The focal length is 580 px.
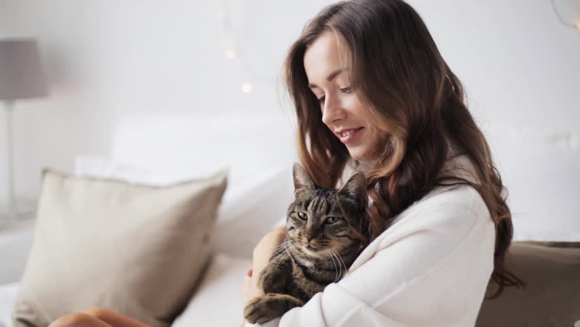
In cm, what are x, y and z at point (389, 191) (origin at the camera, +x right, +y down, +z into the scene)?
(19, 5, 113)

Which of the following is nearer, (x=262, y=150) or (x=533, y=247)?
(x=533, y=247)

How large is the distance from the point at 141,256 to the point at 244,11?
1.03 m

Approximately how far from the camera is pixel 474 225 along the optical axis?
1006mm

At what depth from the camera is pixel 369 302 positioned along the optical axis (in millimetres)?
971

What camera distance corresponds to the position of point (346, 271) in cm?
109

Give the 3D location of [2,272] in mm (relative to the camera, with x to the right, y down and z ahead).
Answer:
(-1166, 440, 2340)

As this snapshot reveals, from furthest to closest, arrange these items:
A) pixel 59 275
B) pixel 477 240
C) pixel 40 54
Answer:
1. pixel 40 54
2. pixel 59 275
3. pixel 477 240

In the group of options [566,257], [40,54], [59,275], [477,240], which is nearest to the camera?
[477,240]

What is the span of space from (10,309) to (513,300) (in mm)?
1538

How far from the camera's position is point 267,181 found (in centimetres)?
192

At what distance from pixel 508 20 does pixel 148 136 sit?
1.42 meters

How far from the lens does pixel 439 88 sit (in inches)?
43.7

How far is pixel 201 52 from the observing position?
7.91 ft

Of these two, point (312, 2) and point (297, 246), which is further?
point (312, 2)

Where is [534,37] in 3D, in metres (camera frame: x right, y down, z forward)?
(0.72, -0.37, 1.70)

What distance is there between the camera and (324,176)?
1.37 metres

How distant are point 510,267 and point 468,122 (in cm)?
32

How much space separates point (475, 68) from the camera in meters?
1.79

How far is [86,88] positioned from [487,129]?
1957 millimetres

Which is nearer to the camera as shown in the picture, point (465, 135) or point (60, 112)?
point (465, 135)

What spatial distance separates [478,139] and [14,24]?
2582 mm

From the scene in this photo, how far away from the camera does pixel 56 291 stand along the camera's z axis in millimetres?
1780
